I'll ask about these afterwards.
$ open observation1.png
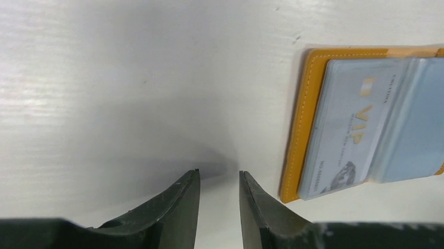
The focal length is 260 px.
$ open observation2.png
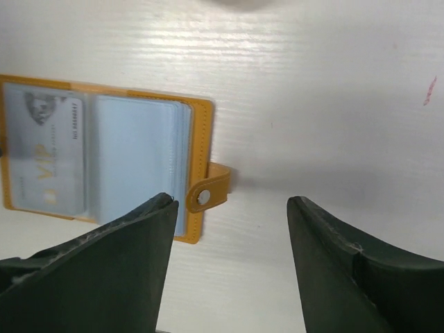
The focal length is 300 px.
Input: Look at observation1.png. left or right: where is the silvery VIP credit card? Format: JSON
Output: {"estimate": "right"}
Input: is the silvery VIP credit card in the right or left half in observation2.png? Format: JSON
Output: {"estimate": "left"}
